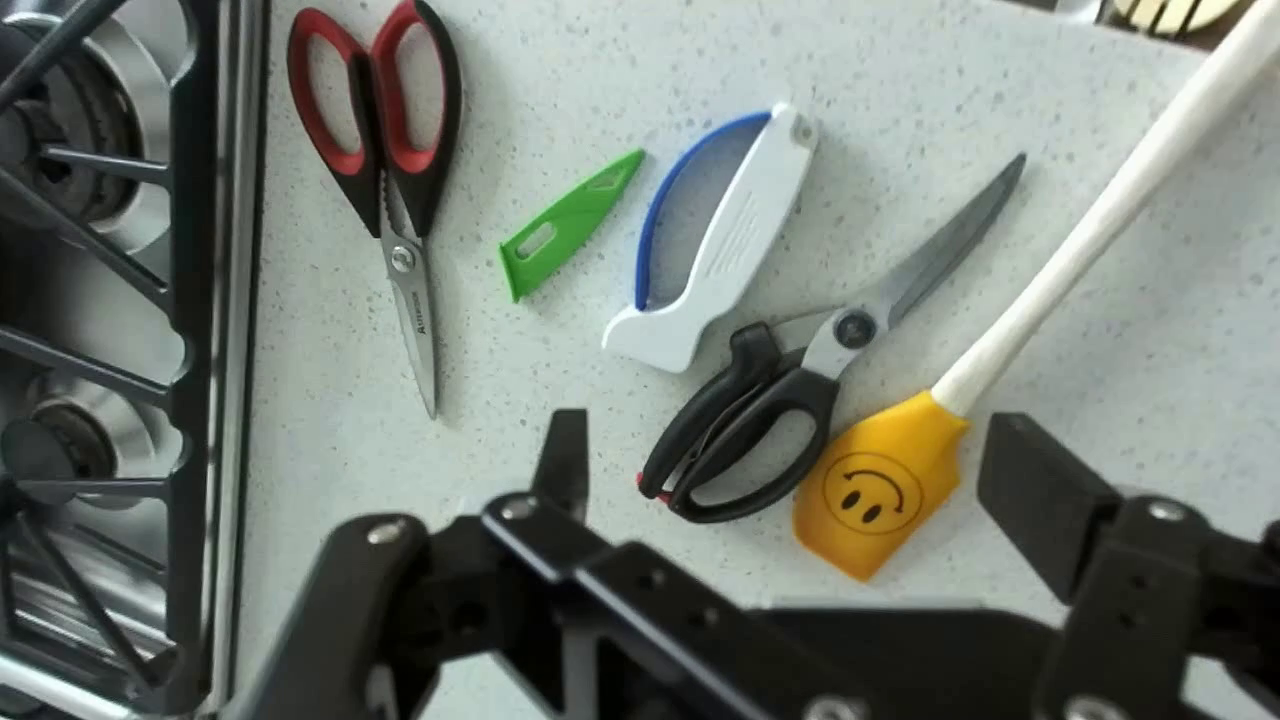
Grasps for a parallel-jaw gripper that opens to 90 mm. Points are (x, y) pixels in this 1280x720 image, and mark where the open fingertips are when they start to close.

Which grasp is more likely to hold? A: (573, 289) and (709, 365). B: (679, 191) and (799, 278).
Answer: B

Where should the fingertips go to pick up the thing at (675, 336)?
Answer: [[630, 201], [773, 285]]

